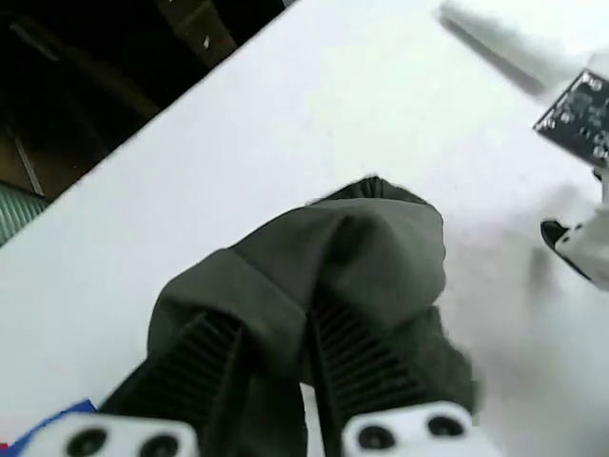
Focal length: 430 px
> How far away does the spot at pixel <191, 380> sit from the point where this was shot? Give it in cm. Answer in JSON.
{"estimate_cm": 9.0}
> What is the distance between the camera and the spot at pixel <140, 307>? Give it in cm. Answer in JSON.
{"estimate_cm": 42.3}
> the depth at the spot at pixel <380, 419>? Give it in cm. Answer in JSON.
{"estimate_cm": 7.5}
